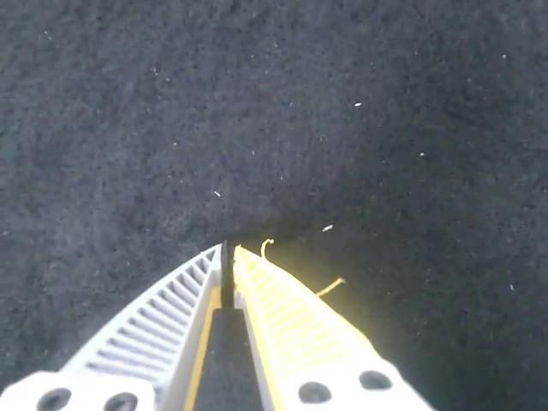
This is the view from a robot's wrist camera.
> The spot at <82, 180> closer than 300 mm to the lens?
Yes
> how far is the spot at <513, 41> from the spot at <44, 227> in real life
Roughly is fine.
Around 180 mm.
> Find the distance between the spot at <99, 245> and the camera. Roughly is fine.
It's about 134 mm away.
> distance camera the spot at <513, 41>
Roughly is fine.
Around 143 mm.
